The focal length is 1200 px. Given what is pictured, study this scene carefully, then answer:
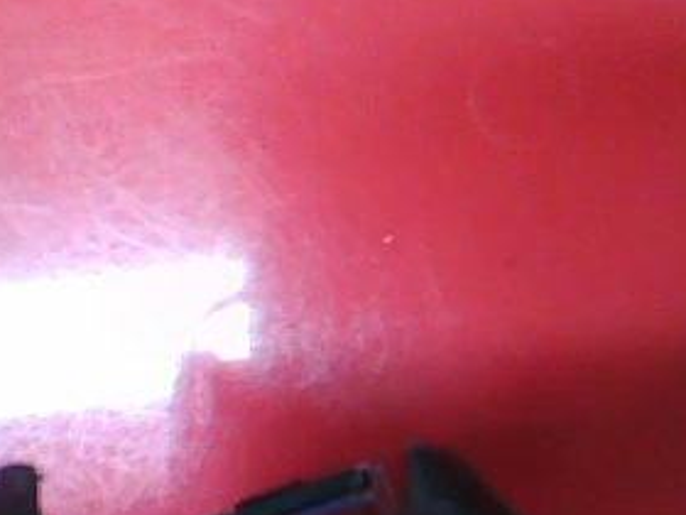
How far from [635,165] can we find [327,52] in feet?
0.156

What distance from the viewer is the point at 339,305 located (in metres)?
0.179

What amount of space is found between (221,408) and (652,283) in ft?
0.213

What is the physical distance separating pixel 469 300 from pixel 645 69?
0.137 feet

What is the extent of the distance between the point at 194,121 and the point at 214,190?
0.035ft

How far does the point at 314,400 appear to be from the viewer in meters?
0.179

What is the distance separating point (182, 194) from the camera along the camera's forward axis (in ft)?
0.589

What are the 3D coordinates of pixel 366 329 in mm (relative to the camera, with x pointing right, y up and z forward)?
(3, -11, 179)

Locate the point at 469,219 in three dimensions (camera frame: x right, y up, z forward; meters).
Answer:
(0.018, 0.006, 0.179)

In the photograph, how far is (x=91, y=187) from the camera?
0.590 ft

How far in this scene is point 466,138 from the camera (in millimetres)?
180

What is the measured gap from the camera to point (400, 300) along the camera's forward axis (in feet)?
0.587

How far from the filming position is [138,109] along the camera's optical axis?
180 mm

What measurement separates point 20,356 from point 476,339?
0.223 ft

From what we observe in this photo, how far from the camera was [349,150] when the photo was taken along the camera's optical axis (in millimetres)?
180

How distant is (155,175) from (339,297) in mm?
33

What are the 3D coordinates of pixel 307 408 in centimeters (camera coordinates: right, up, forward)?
(-0.5, -2.2, 17.9)

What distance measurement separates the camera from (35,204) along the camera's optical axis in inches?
7.07
